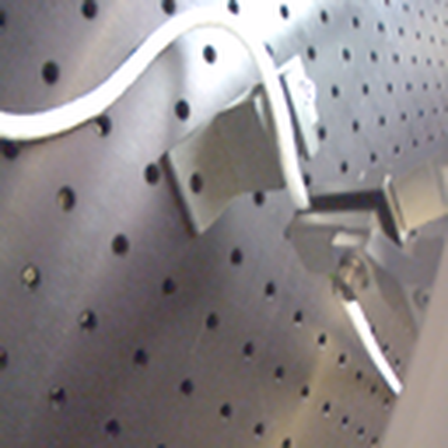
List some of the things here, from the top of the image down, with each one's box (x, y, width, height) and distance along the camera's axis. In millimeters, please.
1. white cable: [0, 10, 308, 200], 121 mm
2. metal bracket: [168, 60, 150, 174], 158 mm

